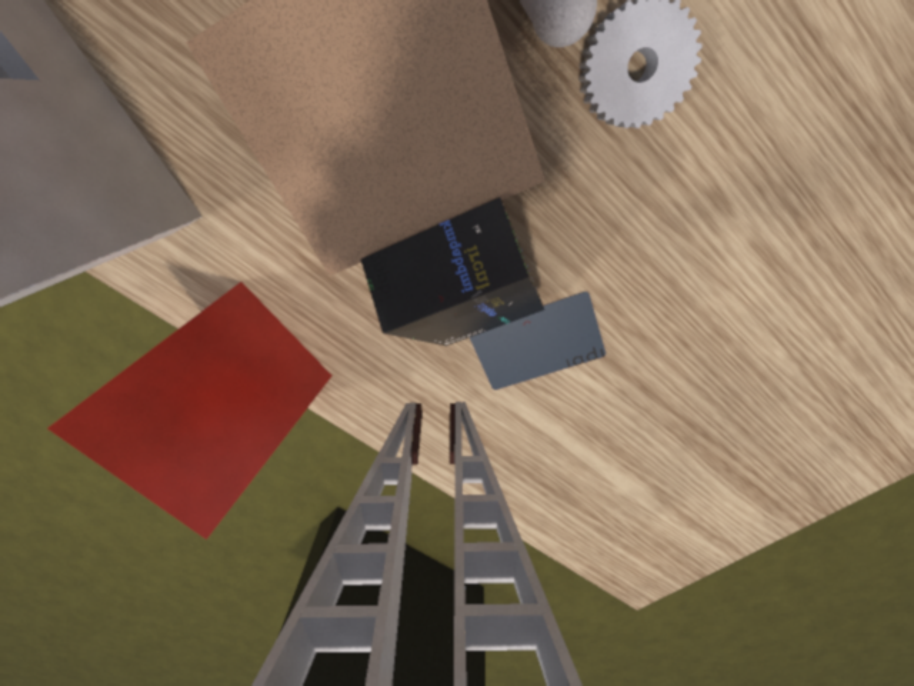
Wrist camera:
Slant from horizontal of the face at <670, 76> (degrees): 0
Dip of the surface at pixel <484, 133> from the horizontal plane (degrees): 0
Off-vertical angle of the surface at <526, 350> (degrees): 90
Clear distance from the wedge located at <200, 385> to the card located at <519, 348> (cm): 10.8
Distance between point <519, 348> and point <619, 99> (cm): 15.8
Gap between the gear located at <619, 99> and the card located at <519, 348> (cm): 9.7
